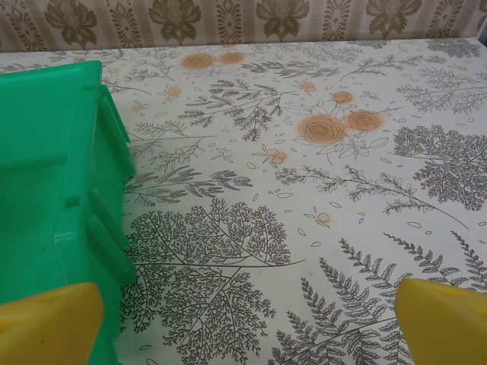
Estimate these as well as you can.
up or down in the cam view to aim at the square green plastic bin at (66, 163)
Tell me briefly.

In the picture, up.

Along the approach vector, what's the offset from the TCP to the square green plastic bin at (66, 163)? Tell me briefly.

Around 6cm to go.

The square green plastic bin at (66, 163), relative to the gripper: left side or right side? Tell me briefly.

Confirmed: left.

